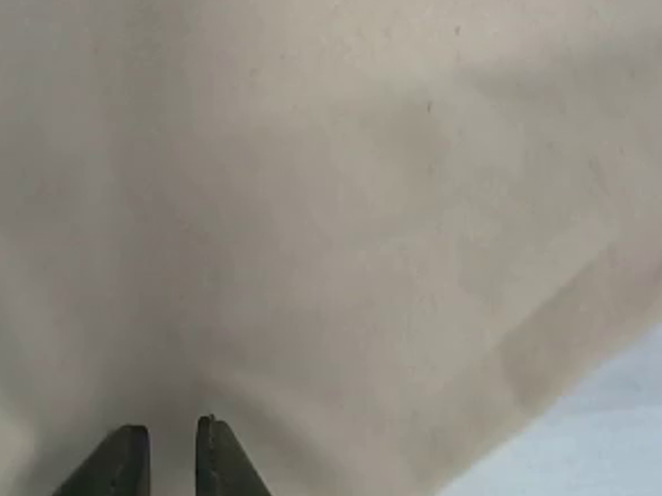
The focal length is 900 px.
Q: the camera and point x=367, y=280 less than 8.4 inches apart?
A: Yep.
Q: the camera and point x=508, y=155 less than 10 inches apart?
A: Yep.
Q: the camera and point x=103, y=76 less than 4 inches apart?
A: Nope.
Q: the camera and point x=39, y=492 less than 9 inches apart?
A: Yep.
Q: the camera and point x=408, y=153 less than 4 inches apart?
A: Nope.
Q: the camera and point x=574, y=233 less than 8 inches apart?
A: Yep.
